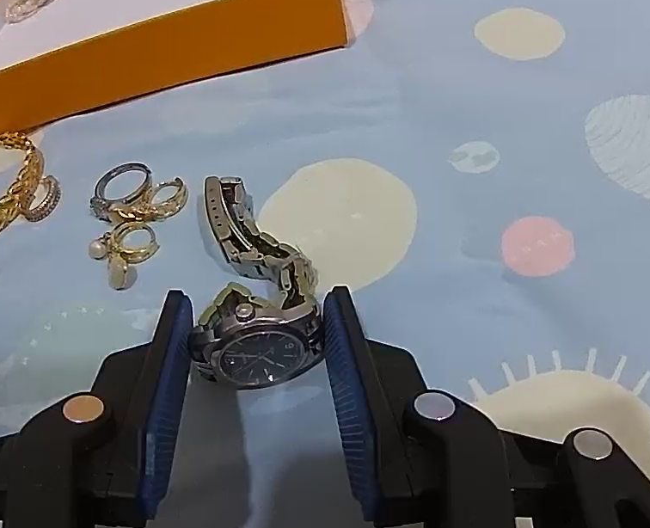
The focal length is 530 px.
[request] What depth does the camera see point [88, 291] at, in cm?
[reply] 15.1 cm.
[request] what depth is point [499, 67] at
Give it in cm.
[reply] 16.9 cm.
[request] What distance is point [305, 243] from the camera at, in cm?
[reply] 14.7 cm.
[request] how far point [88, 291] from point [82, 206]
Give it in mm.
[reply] 37 mm.
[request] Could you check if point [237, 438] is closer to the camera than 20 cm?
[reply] Yes.
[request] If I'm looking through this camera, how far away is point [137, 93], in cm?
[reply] 19.3 cm.
